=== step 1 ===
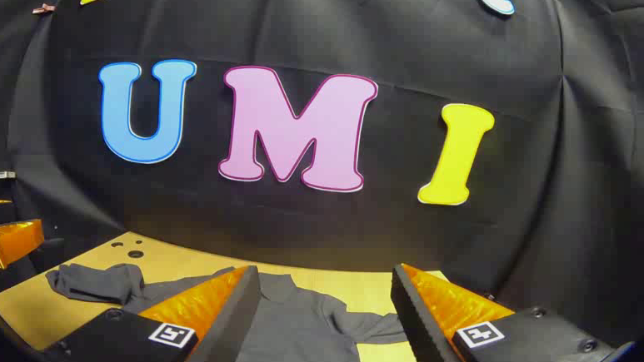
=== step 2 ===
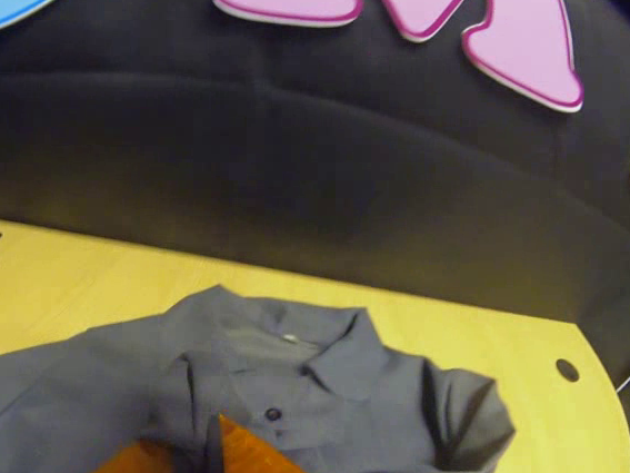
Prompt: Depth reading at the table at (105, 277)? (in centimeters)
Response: approximately 35.7 cm

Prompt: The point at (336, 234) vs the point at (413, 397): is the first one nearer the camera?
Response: no

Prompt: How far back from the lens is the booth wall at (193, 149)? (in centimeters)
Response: approximately 33.5 cm

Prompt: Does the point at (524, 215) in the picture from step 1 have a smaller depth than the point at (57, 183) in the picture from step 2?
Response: no

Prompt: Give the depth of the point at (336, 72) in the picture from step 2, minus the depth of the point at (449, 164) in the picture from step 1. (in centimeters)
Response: -35.3 cm

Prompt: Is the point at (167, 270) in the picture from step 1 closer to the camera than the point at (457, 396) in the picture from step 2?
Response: no

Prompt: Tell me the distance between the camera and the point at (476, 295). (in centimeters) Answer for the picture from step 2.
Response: approximately 48.6 cm

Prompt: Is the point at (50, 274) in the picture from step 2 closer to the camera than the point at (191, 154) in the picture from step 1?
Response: yes

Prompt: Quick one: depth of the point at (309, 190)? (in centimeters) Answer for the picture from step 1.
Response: approximately 67.2 cm

